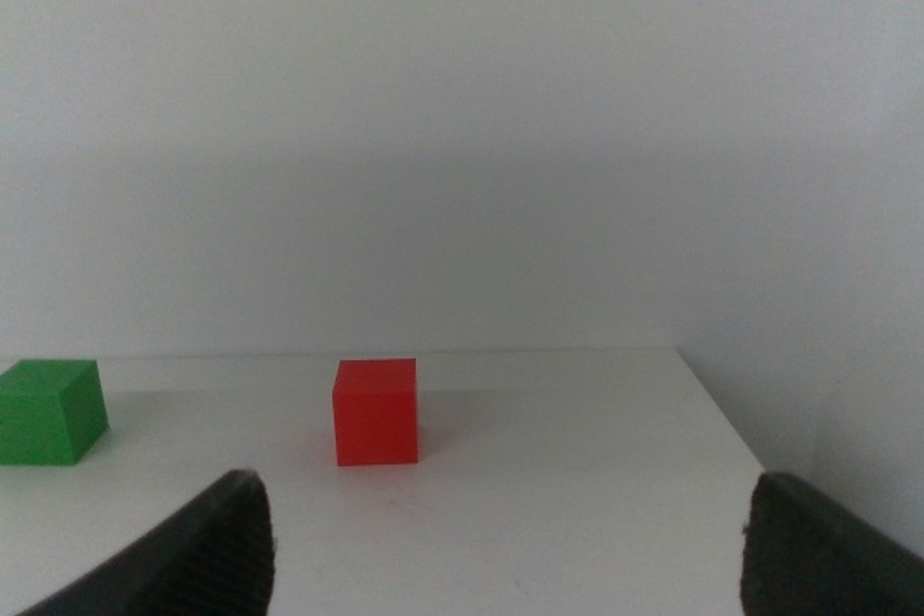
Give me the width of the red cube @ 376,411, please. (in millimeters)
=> 51 mm
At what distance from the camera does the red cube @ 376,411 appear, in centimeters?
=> 48.4 cm
